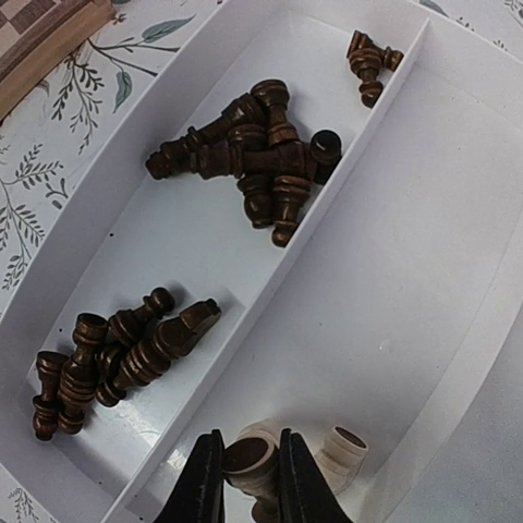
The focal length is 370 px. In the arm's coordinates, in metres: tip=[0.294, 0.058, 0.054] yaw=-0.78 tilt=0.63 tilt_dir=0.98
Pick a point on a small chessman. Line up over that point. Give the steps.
Small chessman: pixel (252, 144)
Where the gripper would land: (266, 411)
Gap right in the picture ~ -0.002 m
Gap up in the picture ~ 0.106 m
Picture right, in the arm's axes = (cos(yaw), sin(yaw)) = (cos(-0.78), sin(-0.78)) = (0.711, -0.703)
Picture up, in the arm's axes = (-sin(yaw), cos(yaw)) = (0.703, 0.711)
Move = gap right * picture right + gap up * picture up = -0.002 * (0.711, -0.703) + 0.106 * (0.703, 0.711) = (0.073, 0.077) m
New position = tip + move = (0.294, 0.058) + (0.073, 0.077) = (0.367, 0.135) m
Length of the move = sqrt(0.073**2 + 0.077**2) = 0.106 m
Lined up before the move (within 0.02 m)? 0.106 >= 0.02, so no
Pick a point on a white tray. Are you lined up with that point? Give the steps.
White tray: pixel (378, 338)
Where the gripper would land: (266, 411)
Gap right in the picture ~ 0.045 m
Gap up in the picture ~ 0.027 m
Picture right, in the arm's axes = (cos(yaw), sin(yaw)) = (cos(-0.78), sin(-0.78)) = (0.711, -0.703)
Picture up, in the arm's axes = (-sin(yaw), cos(yaw)) = (0.703, 0.711)
Move = gap right * picture right + gap up * picture up = 0.045 * (0.711, -0.703) + 0.027 * (0.703, 0.711) = (0.051, -0.012) m
New position = tip + move = (0.294, 0.058) + (0.051, -0.012) = (0.345, 0.046) m
Length of the move = sqrt(0.051**2 + (-0.012)**2) = 0.052 m
Lined up (within 0.02 m)? 0.052 >= 0.02, so no
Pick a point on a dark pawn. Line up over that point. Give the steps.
Dark pawn: pixel (49, 362)
Where the gripper would land: (266, 411)
Gap right in the picture ~ -0.092 m
Gap up in the picture ~ 0.017 m
Picture right, in the arm's axes = (cos(yaw), sin(yaw)) = (cos(-0.78), sin(-0.78)) = (0.711, -0.703)
Picture up, in the arm's axes = (-sin(yaw), cos(yaw)) = (0.703, 0.711)
Move = gap right * picture right + gap up * picture up = -0.092 * (0.711, -0.703) + 0.017 * (0.703, 0.711) = (-0.053, 0.077) m
New position = tip + move = (0.294, 0.058) + (-0.053, 0.077) = (0.241, 0.135) m
Length of the move = sqrt((-0.053)**2 + 0.077**2) = 0.093 m
Lined up before the move (within 0.02 m)? 0.093 >= 0.02, so no
